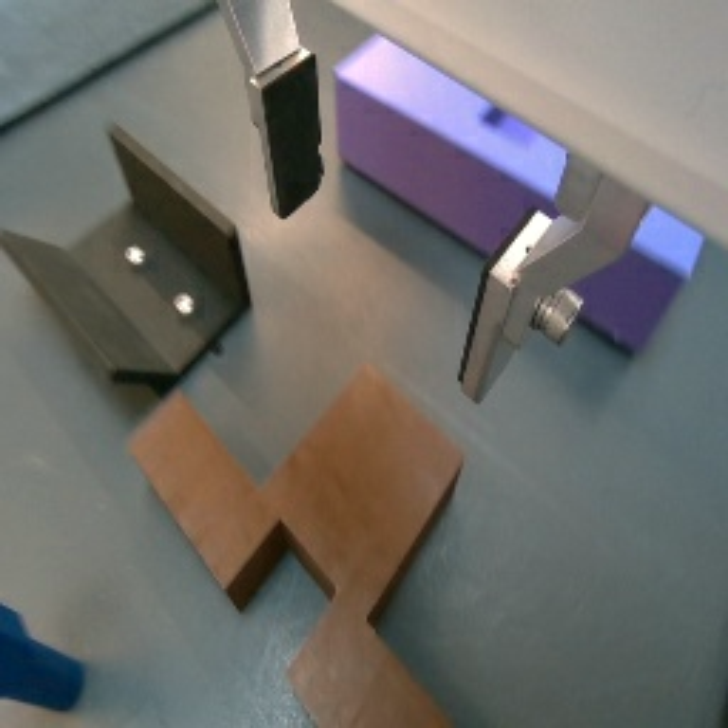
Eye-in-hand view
In three-dimensional space, how far apart are the surface at (538, 203) and the surface at (115, 561)?
[1] 83.5 centimeters
[2] 46.6 centimeters
[3] 26.0 centimeters
-> 3
Now find how far the surface at (220, 644) is from the surface at (538, 419).
[1] 34.2 centimeters
[2] 18.0 centimeters
-> 2
Is the surface at (243, 396) farther from the camera than the surface at (115, 561), or is it the other way around?
[1] the surface at (115, 561)
[2] the surface at (243, 396)
-> 2
how far between the surface at (55, 661) and the surface at (368, 223)
[1] 12.6 centimeters
[2] 24.8 centimeters
-> 2
